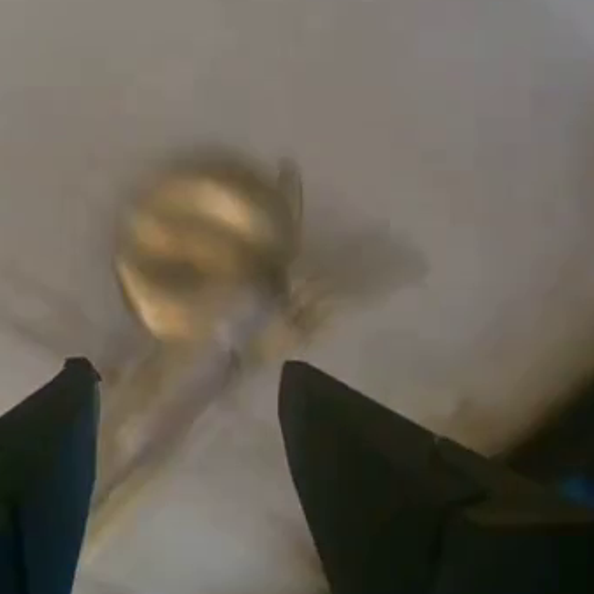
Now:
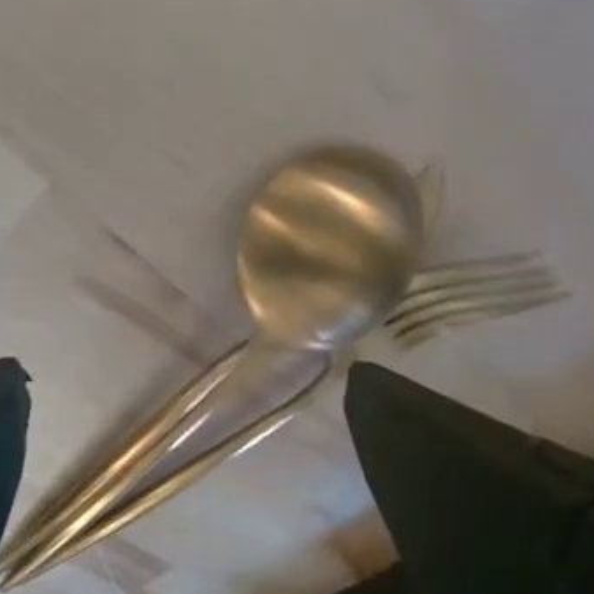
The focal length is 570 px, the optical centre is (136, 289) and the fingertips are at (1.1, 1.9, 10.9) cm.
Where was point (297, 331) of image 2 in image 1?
[193, 331]
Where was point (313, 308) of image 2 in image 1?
[206, 311]
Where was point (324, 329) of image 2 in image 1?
[217, 326]
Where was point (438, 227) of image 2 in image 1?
[305, 216]
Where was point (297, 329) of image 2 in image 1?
[192, 330]
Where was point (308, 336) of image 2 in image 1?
[204, 335]
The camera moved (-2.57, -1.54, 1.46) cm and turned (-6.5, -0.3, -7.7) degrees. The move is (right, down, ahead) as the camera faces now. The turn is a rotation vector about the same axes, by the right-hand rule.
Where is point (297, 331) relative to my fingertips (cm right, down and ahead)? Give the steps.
Same point in image 1: (193, 331)
Lens distortion: small
With the camera's turn undone = (193, 331) rotated by (6.5, 0.3, 7.7) degrees = (194, 274)
Shift in x = 194 - 297 = -103 px
Pixels from centre = 194 - 136 = 58 px
Depth = (focal length * move right - pixels from centre * move ahead) / shift = (570 * (-2.57) - 58 * 1.46) / (-103) = (-1464.9 - 84.68) / (-103) = -1549.58 / (-103) = 15.0 cm
Right of the camera = (x - centre x) * depth / focal length = (297 - 136) * 15.0 / 570 = 4.2 cm
Down from the camera = (y - centre y) * depth / focal length = (331 - 289) * 15.0 / 570 = 1.1 cm
Offset = (right, down, depth) - fingertips = (4.2, 1.1, 15.0) - (1.1, 1.9, 10.9) = (3.1, -0.8, 4.1) cm
Between the fingers? no
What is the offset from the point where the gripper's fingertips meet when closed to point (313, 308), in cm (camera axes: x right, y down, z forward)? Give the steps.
Same point in image 1: (206, 311)
Lens distortion: small
With the camera's turn undone = (206, 311) rotated by (6.5, 0.3, 7.7) degrees = (210, 256)
Shift in x = 210 - 313 = -103 px
Pixels from centre = 210 - 136 = 74 px
Depth = (focal length * move right - pixels from centre * move ahead) / shift = (570 * (-2.57) - 74 * 1.46) / (-103) = (-1464.9 - 108.04) / (-103) = -1572.94 / (-103) = 15.3 cm
Right of the camera = (x - centre x) * depth / focal length = (313 - 136) * 15.3 / 570 = 4.8 cm
Down from the camera = (y - centre y) * depth / focal length = (308 - 289) * 15.3 / 570 = 0.5 cm
Offset = (right, down, depth) - fingertips = (4.8, 0.5, 15.3) - (1.1, 1.9, 10.9) = (3.7, -1.4, 4.4) cm
Between the fingers? no
